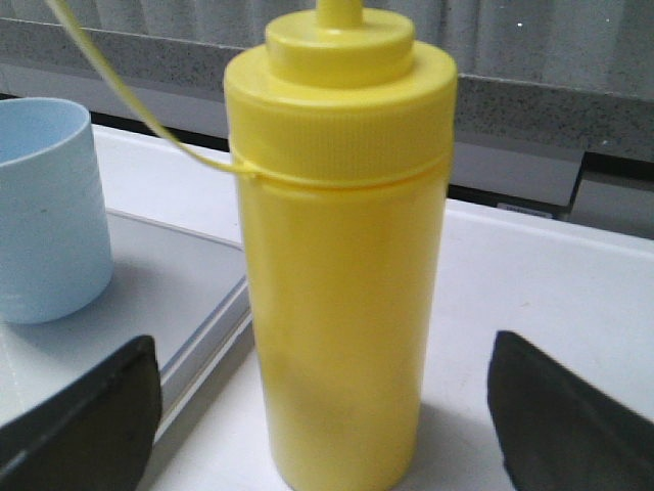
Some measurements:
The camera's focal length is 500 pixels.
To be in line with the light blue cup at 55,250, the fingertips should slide 0.12 meters left.
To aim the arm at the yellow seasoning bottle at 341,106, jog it 0.00 meters right and 0.06 meters up.
